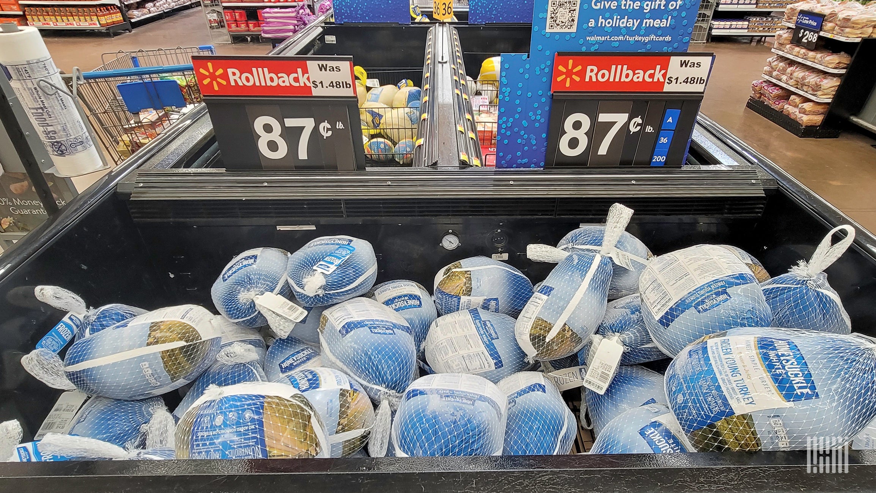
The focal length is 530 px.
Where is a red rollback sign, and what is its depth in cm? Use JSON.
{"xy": [630, 73], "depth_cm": 116.1}
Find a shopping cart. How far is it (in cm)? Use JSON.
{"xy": [137, 96], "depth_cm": 226.2}
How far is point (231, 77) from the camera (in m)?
1.177
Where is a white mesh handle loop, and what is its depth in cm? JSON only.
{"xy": [47, 369], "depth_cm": 99.2}
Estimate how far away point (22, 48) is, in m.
1.388
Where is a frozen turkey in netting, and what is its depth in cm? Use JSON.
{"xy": [135, 355], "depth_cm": 101.2}
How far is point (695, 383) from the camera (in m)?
0.844
